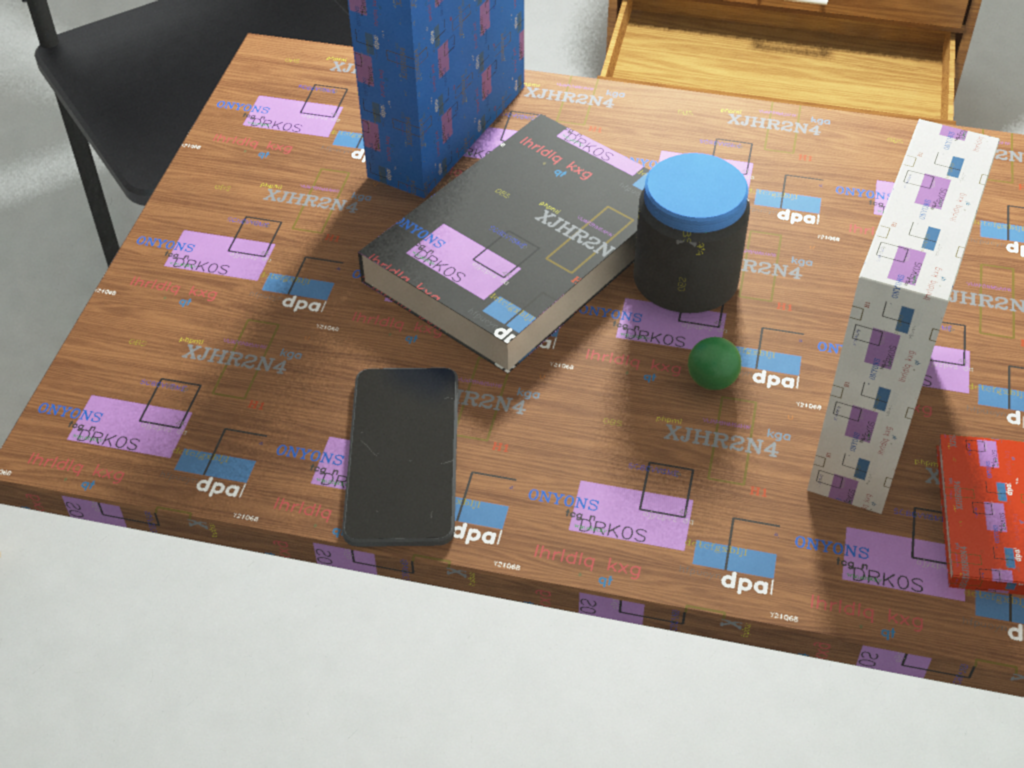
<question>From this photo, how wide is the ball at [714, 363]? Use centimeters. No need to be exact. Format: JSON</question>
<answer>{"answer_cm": 4}</answer>
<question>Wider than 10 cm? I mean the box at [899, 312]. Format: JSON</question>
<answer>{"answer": false}</answer>
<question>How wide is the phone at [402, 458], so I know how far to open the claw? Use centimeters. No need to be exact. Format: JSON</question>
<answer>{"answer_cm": 8}</answer>
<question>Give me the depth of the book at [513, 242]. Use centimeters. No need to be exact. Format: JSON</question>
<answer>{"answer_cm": 112}</answer>
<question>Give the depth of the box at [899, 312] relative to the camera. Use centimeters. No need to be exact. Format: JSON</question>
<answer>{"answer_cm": 85}</answer>
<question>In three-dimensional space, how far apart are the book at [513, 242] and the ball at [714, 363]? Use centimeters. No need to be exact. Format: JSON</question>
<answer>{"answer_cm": 20}</answer>
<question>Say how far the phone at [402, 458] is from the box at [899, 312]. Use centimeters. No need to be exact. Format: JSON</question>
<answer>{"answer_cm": 36}</answer>
